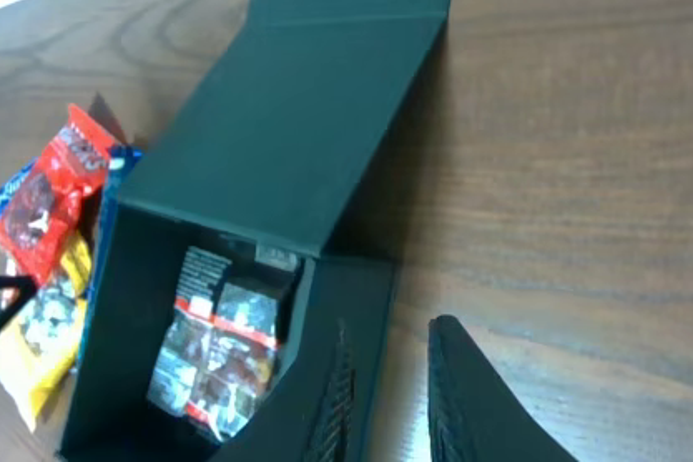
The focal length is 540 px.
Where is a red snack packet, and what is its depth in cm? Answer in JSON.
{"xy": [67, 173], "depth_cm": 52.4}
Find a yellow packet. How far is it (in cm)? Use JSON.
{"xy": [39, 343], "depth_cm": 49.8}
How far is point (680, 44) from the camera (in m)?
0.28
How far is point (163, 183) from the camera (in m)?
0.37
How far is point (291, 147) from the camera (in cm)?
33.5
